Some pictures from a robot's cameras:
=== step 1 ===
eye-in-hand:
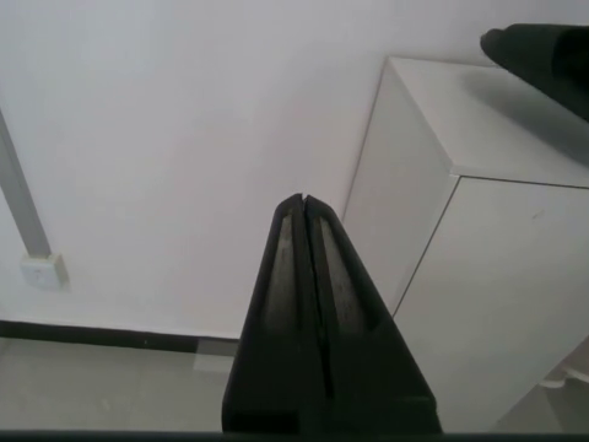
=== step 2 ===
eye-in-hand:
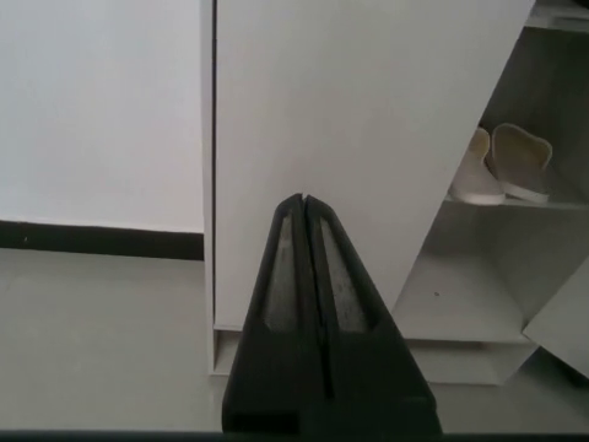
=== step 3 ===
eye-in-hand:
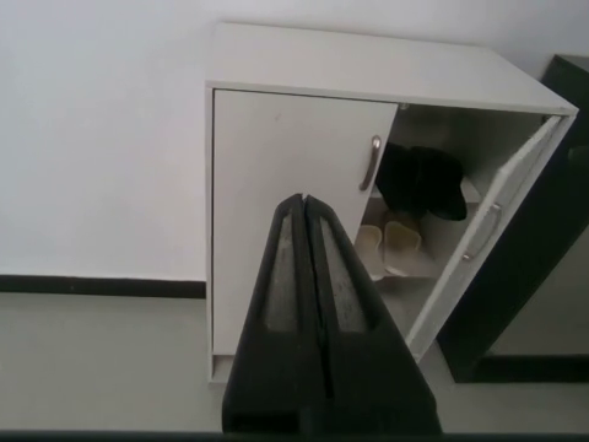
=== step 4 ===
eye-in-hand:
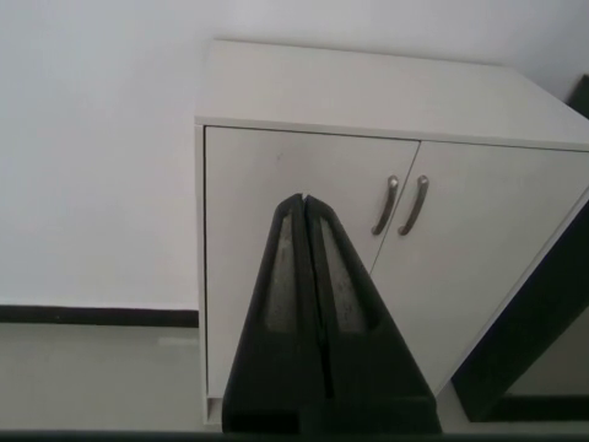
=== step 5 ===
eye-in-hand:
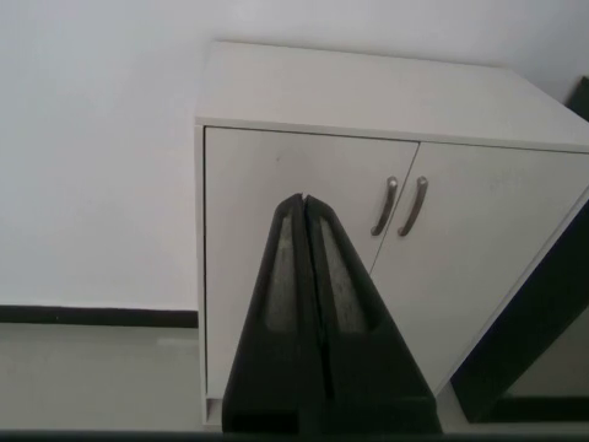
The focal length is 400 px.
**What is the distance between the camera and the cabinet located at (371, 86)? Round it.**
53 centimeters

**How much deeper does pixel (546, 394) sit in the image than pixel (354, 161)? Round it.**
47 centimeters

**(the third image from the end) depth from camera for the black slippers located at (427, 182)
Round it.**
73 centimeters

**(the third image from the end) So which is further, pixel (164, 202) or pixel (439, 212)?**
pixel (164, 202)

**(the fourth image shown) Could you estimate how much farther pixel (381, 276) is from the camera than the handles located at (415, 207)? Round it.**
9 centimeters

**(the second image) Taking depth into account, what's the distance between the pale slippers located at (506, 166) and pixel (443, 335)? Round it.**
25 centimeters

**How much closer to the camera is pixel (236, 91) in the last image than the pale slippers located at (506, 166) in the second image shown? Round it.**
10 centimeters

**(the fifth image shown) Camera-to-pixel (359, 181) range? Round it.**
47 centimeters

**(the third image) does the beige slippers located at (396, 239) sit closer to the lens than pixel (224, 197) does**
no

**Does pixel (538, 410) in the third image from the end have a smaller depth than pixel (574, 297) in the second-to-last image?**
no

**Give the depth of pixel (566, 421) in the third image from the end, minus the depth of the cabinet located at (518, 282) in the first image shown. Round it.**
67 centimeters

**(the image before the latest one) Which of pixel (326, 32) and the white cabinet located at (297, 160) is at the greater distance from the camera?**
pixel (326, 32)

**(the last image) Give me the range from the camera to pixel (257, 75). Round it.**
51 centimeters

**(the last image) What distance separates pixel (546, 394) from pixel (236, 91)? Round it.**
95 centimeters

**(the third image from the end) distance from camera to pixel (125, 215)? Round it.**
91 centimeters

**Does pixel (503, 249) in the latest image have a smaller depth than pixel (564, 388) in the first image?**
yes

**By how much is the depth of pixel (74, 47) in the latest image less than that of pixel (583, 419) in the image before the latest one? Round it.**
48 centimeters

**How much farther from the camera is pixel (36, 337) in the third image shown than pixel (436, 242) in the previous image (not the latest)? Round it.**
41 centimeters

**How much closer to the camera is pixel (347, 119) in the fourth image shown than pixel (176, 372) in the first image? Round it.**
47 centimeters

